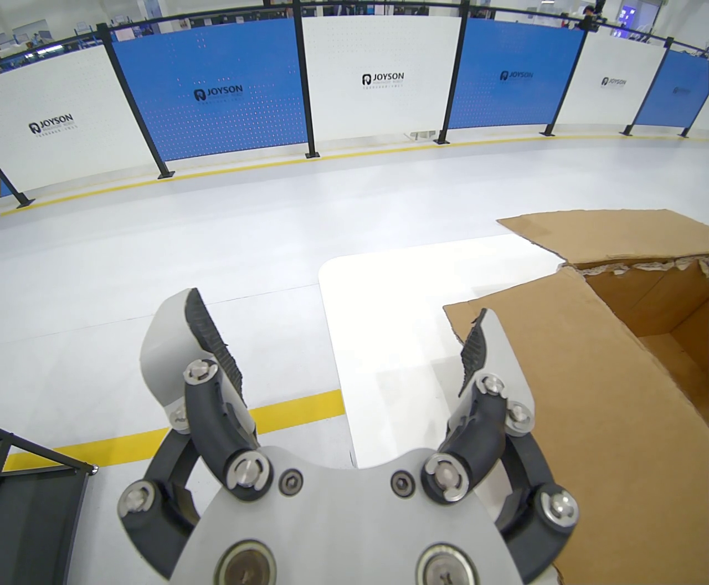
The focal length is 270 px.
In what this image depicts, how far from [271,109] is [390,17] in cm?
123.7

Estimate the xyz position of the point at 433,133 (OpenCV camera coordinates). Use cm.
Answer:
(97.0, -176.5, 278.1)

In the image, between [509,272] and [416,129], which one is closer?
[509,272]

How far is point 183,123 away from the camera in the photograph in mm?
2214

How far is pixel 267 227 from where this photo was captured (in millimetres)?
1807

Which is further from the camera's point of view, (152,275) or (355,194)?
(355,194)

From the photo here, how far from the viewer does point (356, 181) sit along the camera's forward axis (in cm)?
223.8

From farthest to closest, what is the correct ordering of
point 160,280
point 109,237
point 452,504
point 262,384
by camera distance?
point 109,237
point 160,280
point 262,384
point 452,504

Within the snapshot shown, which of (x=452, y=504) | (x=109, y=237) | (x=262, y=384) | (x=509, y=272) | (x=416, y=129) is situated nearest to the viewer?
(x=452, y=504)

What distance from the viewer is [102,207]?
2087mm

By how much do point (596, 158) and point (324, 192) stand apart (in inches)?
117.06

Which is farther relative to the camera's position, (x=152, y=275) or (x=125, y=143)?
(x=125, y=143)

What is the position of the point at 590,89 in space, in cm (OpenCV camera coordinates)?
(294.1, -248.8, 283.2)

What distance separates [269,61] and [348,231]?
166.0cm

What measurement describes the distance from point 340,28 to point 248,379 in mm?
2716

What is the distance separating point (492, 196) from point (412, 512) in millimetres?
2444

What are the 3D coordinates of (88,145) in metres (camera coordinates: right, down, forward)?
(-2.217, -1.326, 2.132)

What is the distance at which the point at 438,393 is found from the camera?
320mm

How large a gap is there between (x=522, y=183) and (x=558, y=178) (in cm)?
41.8

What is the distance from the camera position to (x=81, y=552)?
67.2 cm

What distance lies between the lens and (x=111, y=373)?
1.082 m

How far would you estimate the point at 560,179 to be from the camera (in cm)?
225.4

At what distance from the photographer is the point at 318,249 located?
1628 mm
